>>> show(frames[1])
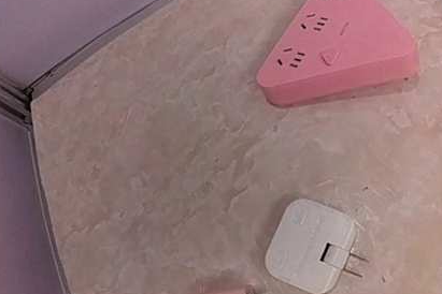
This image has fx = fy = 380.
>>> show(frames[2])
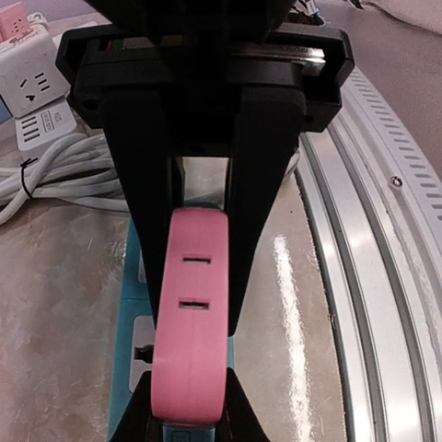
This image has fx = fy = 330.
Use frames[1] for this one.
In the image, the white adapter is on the right.
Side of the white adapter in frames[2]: left.
